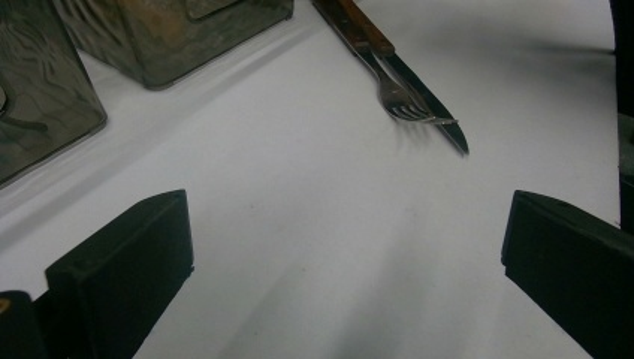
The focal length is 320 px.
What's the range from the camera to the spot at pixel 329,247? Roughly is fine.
About 15cm
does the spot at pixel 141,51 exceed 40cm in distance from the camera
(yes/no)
No
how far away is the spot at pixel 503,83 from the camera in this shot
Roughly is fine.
About 25cm
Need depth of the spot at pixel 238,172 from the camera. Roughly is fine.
About 17cm
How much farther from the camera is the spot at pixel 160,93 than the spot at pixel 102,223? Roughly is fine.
About 6cm
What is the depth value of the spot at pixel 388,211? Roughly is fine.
About 16cm
